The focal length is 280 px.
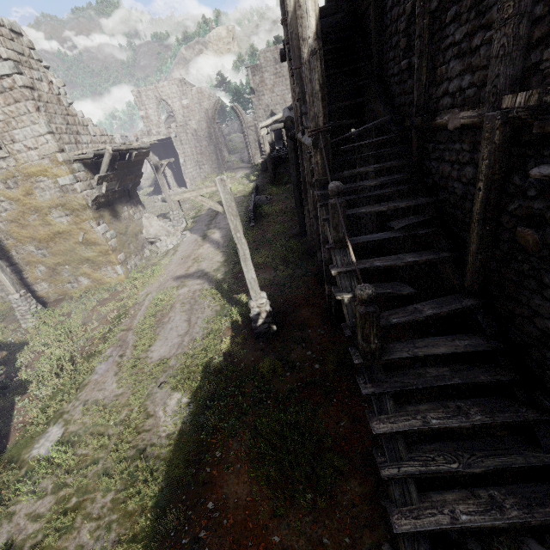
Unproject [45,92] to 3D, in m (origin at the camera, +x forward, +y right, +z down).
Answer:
(11.98, -10.01, -7.95)

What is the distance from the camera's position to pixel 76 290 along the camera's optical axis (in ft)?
48.6

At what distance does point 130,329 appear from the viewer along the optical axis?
1042 cm

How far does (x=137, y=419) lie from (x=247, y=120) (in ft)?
112

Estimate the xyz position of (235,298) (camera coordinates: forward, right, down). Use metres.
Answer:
(10.62, -1.51, 0.91)

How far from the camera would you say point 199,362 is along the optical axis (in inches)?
321

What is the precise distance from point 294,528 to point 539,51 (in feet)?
23.3

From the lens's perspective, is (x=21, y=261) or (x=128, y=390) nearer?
(x=128, y=390)

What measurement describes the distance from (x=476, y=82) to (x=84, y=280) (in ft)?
56.1

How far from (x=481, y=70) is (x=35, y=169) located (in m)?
15.9

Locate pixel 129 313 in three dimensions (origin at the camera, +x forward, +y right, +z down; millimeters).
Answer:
(11648, -6170, 1620)

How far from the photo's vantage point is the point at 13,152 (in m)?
11.8

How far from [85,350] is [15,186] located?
838cm

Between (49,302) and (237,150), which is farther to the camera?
(237,150)

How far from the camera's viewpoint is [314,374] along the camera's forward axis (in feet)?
22.8

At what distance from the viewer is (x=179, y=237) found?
59.7ft

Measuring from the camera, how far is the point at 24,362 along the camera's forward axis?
10961 millimetres

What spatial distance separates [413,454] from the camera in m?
3.97

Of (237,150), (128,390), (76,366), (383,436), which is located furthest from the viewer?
(237,150)

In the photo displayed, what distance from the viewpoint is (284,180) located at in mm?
24625

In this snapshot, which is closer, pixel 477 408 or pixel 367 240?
pixel 477 408

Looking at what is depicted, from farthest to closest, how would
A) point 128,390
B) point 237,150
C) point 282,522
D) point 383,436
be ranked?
point 237,150
point 128,390
point 282,522
point 383,436

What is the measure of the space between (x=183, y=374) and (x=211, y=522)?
374 cm
